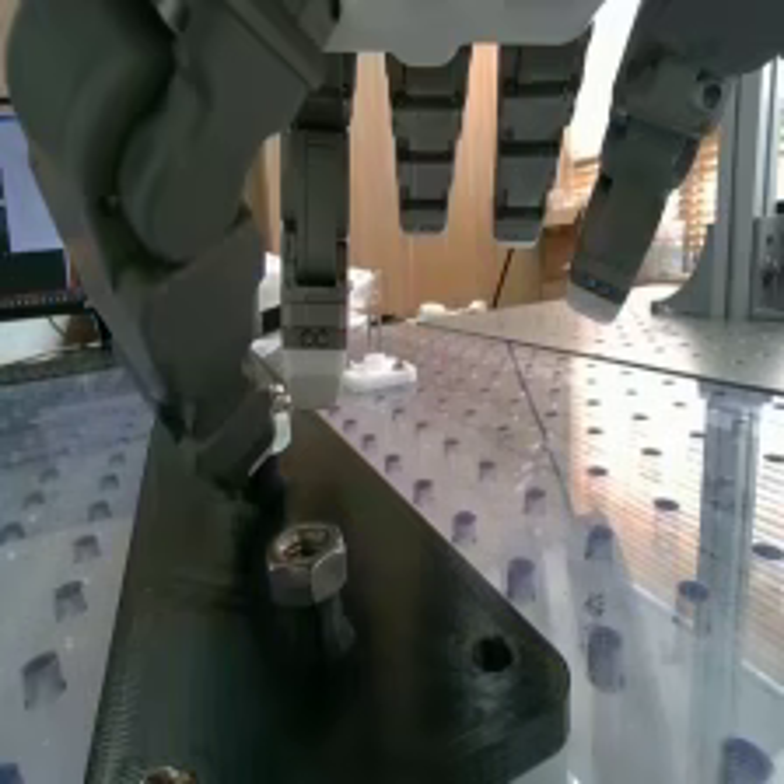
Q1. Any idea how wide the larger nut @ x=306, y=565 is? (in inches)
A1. That'd be about 0.5 in.

